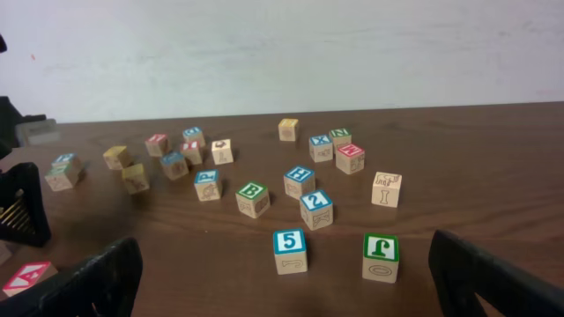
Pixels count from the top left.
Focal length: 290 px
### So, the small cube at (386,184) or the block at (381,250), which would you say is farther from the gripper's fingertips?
the small cube

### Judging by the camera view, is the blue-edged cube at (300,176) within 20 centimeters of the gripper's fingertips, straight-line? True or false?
false

